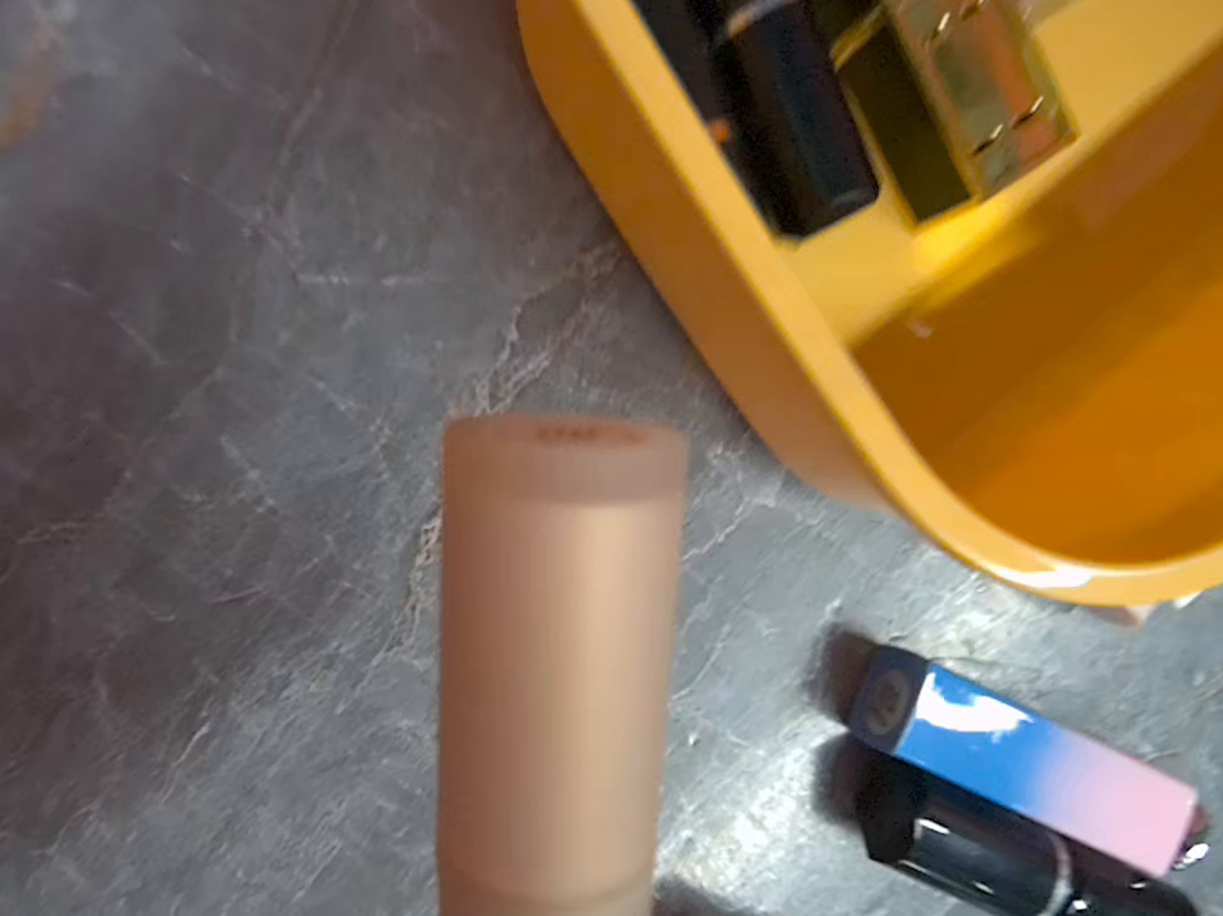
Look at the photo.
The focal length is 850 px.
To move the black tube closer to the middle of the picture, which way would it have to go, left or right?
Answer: left
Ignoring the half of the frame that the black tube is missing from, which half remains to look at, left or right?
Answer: right
